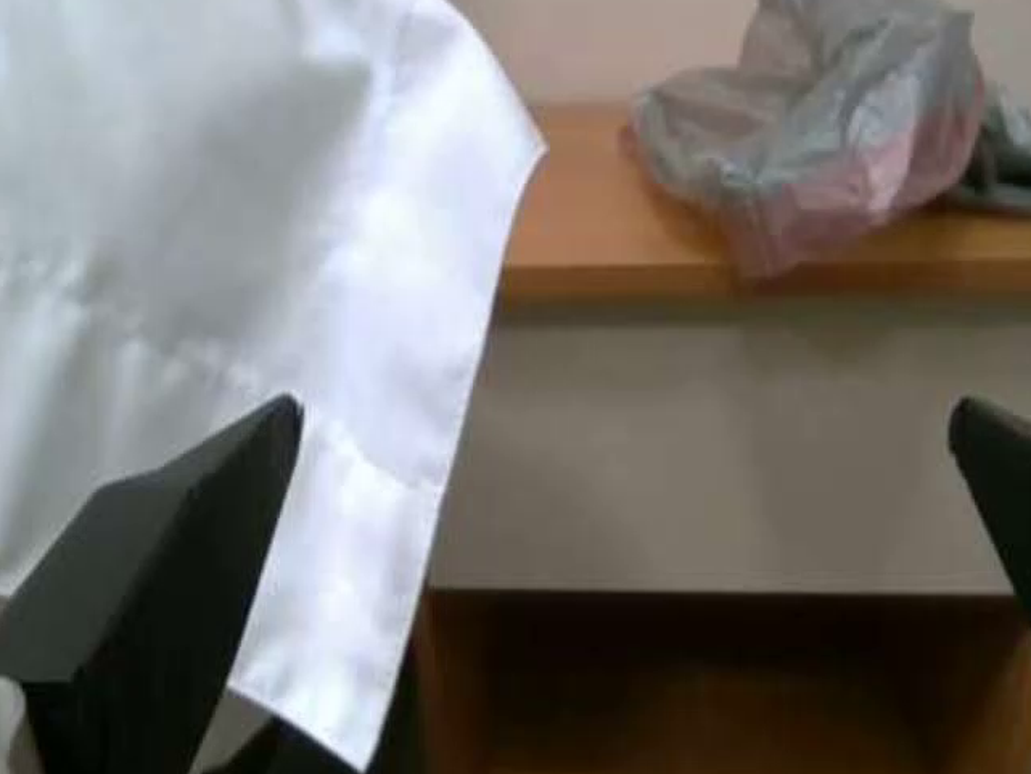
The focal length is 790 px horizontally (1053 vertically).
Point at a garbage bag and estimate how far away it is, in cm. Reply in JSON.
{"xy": [842, 123], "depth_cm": 31.4}
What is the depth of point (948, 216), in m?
0.397
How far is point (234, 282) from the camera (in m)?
0.156
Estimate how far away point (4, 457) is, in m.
0.141
